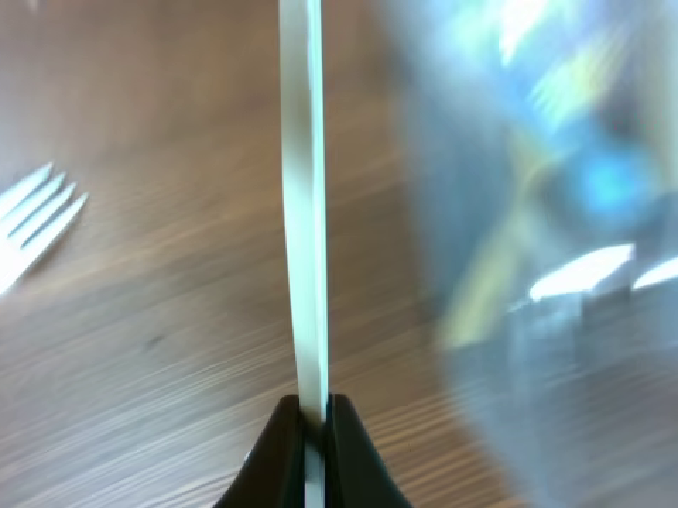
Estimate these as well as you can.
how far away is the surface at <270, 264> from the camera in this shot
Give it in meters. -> 0.222 meters from the camera.
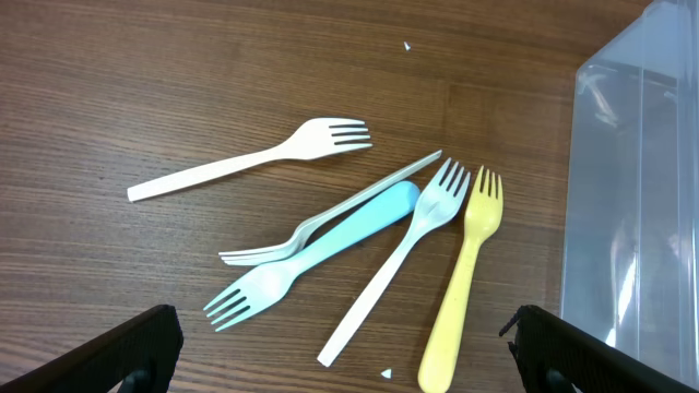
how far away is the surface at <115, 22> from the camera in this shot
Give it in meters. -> 0.260 meters from the camera.
